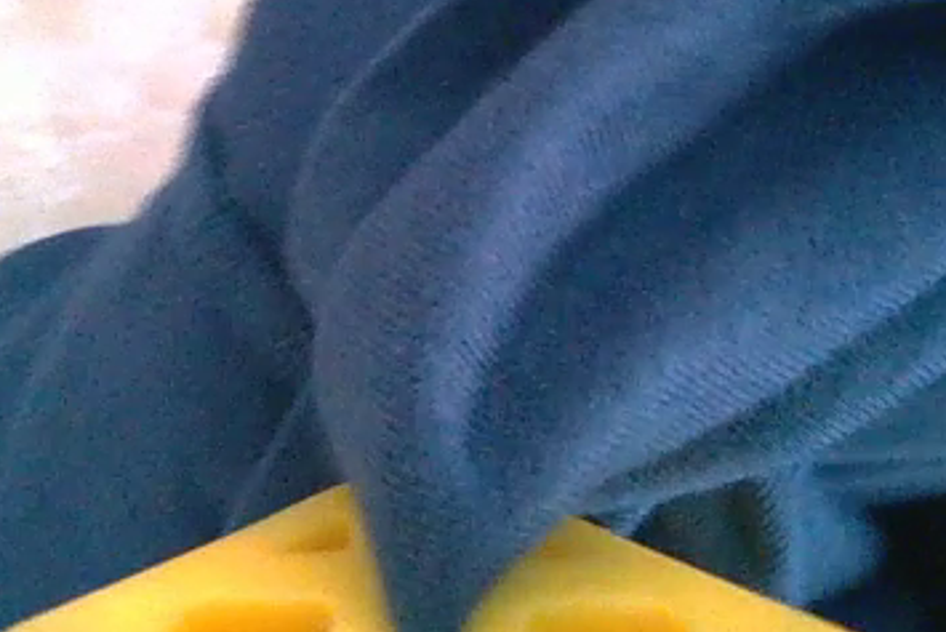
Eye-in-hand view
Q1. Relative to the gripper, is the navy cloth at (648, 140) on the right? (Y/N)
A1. Y

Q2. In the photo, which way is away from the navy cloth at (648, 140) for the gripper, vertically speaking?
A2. down

